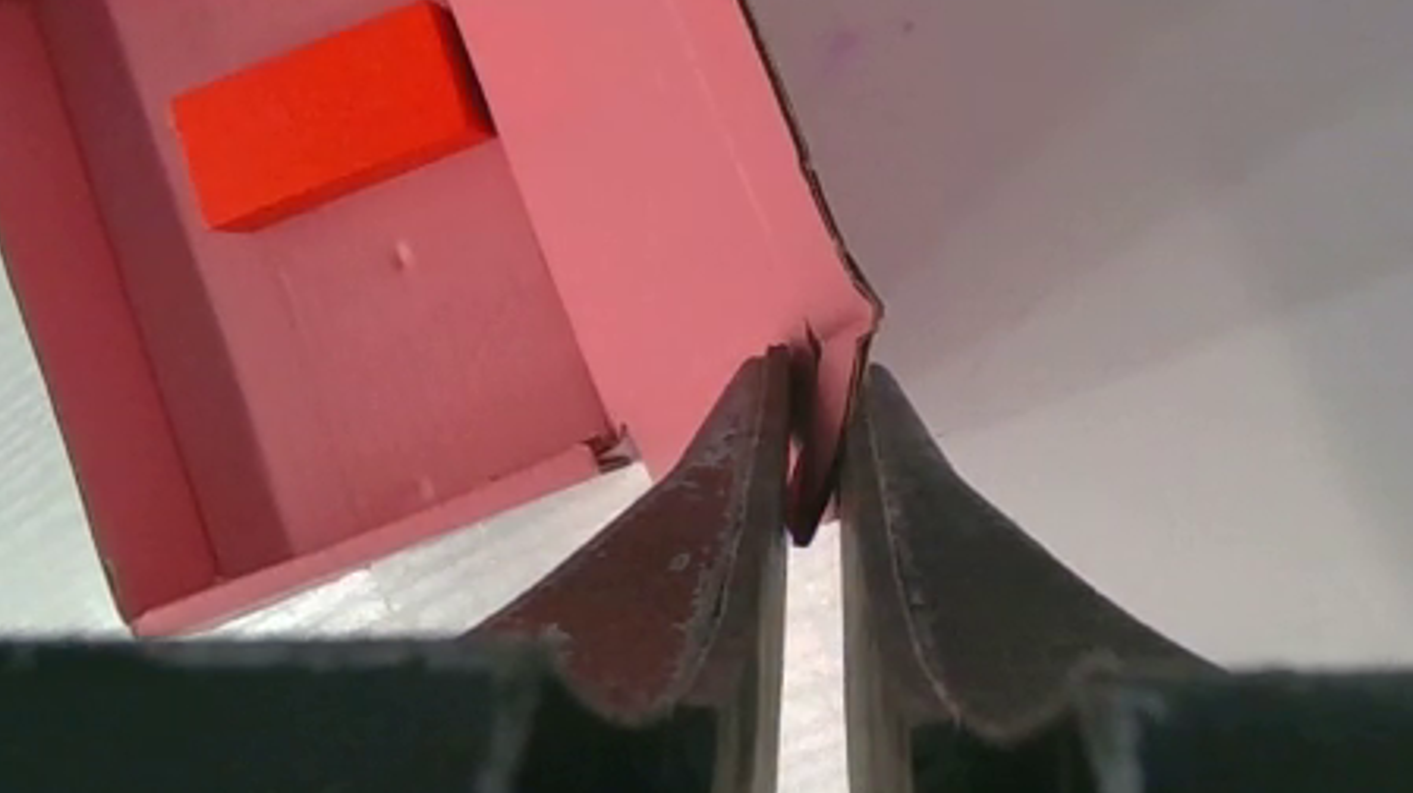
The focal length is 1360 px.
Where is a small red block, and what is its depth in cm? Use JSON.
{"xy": [341, 114], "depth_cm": 22.7}
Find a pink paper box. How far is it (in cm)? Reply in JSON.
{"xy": [341, 376], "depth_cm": 23.8}
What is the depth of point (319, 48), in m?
0.227
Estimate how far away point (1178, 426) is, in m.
0.201
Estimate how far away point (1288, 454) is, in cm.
19.5
